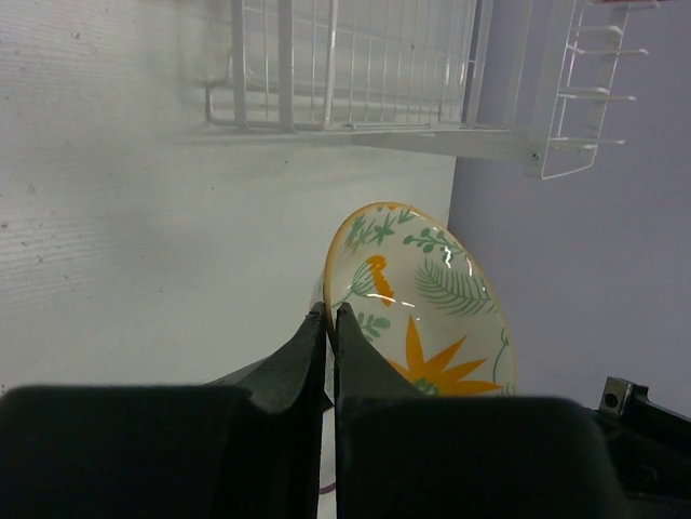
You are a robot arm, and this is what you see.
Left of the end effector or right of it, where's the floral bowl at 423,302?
Right.

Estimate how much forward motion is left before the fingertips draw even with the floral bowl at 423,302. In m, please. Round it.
0.04 meters.

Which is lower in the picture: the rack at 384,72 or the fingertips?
The fingertips.

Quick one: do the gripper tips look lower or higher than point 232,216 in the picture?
Lower.

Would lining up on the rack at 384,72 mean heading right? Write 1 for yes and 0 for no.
1

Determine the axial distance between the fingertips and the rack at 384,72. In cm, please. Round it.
43 centimeters.

